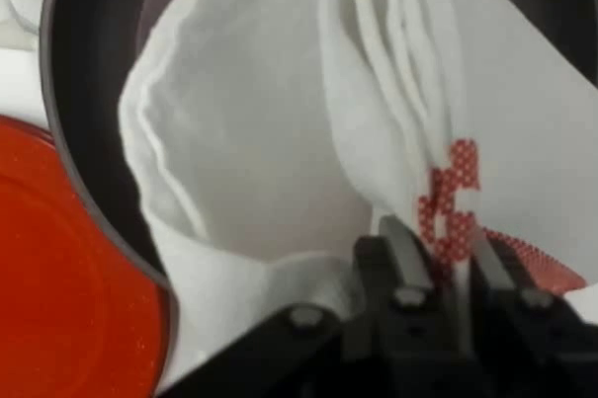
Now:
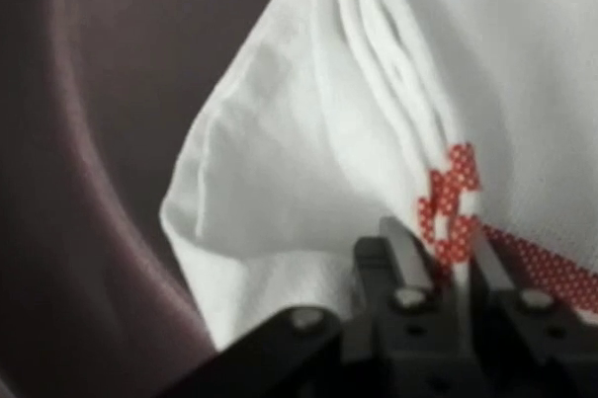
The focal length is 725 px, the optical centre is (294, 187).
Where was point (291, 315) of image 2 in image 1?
on the gripper
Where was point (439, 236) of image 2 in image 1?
moved
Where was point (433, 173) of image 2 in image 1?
moved
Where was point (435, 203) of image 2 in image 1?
moved
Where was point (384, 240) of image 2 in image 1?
moved
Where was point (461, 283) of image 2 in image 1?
moved
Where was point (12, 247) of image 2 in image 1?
[116, 181]
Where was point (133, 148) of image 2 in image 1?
hidden
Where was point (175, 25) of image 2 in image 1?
hidden
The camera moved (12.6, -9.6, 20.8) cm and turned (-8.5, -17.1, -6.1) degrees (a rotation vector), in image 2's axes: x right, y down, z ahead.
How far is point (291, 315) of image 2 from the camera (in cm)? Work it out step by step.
Same point in image 1: it moves with the camera, so can't triangulate
Depth ≈ 12.0 cm
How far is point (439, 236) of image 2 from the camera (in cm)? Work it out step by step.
Same point in image 1: it moved, so can't triangulate
Depth ≈ 15.0 cm
